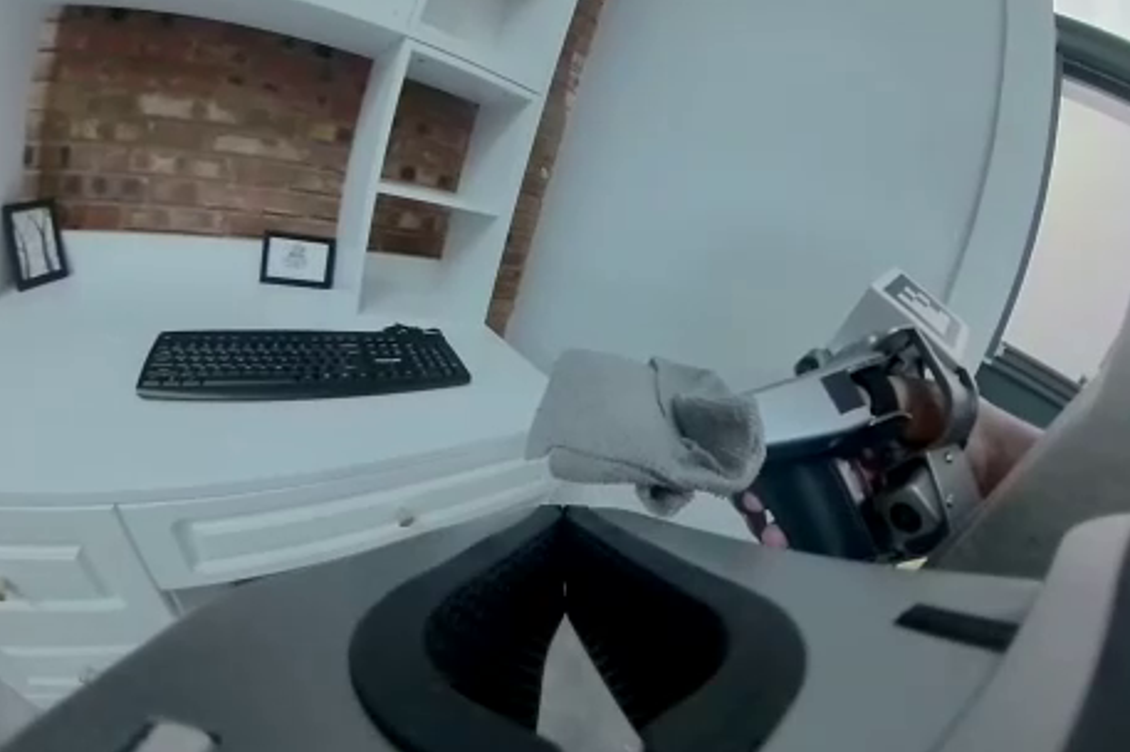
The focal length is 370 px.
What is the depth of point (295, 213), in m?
0.752
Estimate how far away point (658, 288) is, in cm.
90.3
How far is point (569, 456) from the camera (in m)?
0.136
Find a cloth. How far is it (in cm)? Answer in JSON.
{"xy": [651, 429], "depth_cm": 14.1}
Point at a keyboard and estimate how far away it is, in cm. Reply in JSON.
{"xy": [302, 357], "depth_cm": 45.9}
